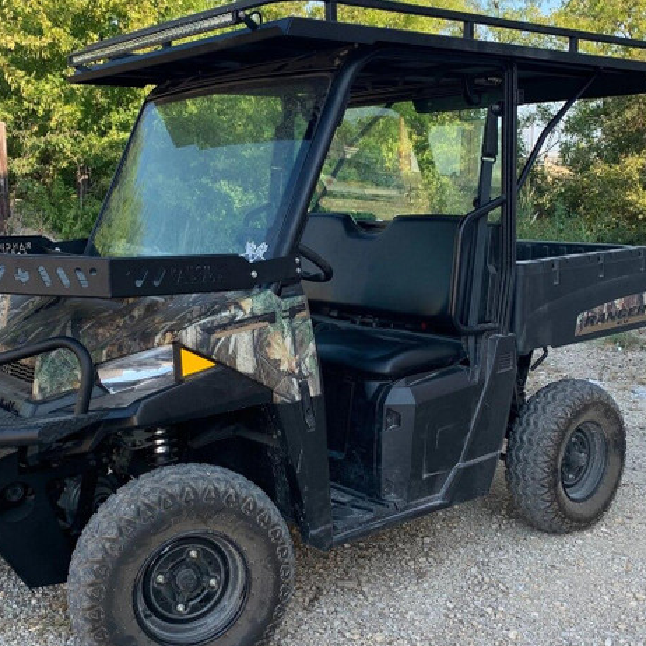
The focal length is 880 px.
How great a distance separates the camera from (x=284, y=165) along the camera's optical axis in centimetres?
331

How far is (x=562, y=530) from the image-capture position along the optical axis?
171 inches

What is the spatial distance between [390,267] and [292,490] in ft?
4.50

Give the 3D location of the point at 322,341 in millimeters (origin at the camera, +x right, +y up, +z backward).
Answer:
(-4, -87, -4050)

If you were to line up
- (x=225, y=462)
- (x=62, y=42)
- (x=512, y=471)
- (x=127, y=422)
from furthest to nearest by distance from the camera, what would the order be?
(x=62, y=42) > (x=512, y=471) > (x=225, y=462) > (x=127, y=422)

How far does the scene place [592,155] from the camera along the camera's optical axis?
13.4 meters

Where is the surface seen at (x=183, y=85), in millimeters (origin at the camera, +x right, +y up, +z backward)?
(-600, 1022, -3793)

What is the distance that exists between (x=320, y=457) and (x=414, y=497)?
25.3 inches

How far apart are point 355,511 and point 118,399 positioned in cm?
119

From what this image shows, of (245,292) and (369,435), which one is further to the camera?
(369,435)

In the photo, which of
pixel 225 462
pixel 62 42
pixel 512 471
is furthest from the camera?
pixel 62 42

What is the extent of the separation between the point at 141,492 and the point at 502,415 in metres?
1.82

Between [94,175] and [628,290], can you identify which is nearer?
[628,290]

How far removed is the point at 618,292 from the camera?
458 cm

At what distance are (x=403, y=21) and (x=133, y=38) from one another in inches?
436

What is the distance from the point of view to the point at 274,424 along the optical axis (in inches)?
124

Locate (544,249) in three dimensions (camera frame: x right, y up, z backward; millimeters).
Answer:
(1269, 421, -5131)

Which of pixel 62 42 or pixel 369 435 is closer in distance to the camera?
pixel 369 435

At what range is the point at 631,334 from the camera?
9328 mm

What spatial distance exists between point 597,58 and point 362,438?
1986 millimetres

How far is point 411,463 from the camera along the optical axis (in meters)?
3.65

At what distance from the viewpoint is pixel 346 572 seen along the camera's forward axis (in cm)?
392

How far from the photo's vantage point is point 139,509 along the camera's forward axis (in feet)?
9.24
